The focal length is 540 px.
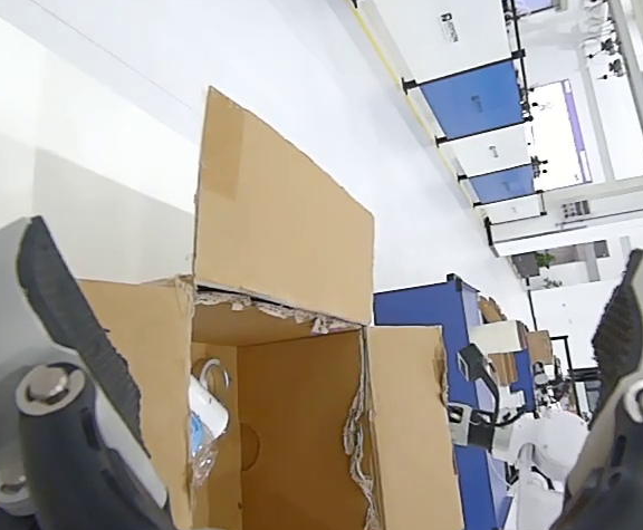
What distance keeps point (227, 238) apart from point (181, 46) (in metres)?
1.699

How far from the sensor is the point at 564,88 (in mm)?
6305

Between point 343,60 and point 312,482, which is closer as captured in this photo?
point 312,482

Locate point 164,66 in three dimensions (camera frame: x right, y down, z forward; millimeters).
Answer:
(-504, -637, 1711)

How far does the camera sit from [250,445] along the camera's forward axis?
0.596 metres

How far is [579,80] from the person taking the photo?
245.43 inches

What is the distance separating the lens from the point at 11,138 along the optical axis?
1.298 feet

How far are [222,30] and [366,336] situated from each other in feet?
6.063

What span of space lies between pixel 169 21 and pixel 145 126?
4.714ft

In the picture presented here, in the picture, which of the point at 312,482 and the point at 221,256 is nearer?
the point at 221,256

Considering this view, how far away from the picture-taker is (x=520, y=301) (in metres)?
7.012

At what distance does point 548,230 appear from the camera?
21.022 feet

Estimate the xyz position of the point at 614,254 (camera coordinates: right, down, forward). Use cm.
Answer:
(388.3, -12.4, 679.5)

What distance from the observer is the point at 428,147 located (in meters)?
5.210

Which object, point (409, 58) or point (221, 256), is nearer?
point (221, 256)

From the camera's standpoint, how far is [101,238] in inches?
18.20

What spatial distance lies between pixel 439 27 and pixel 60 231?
4238 mm

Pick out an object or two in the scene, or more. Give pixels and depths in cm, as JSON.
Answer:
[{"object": "box", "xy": [282, 212], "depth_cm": 39.8}]
